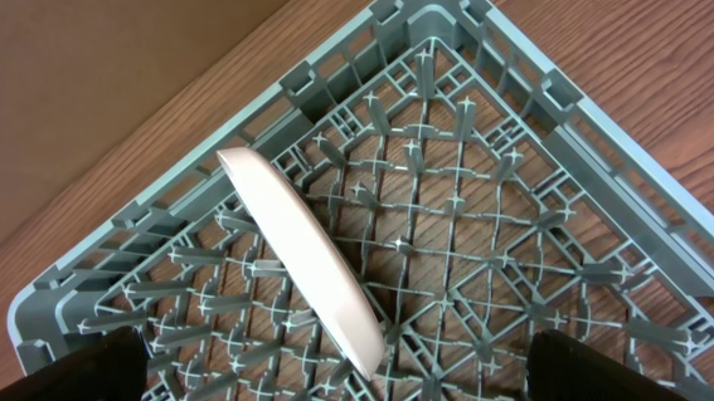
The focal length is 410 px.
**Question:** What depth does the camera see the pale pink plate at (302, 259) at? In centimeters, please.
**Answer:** The camera is 20.1 centimeters from the pale pink plate at (302, 259).

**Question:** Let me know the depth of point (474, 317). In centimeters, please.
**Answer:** Somewhere near 35.2 centimeters.

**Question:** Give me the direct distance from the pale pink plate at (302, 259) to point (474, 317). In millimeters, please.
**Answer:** It's about 209 millimeters.

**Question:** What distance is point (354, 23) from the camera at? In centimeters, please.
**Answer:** About 33.0 centimeters from the camera.

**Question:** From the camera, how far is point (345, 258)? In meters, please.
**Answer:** 0.384 meters from the camera.

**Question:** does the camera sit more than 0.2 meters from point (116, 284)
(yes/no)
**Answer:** Yes.

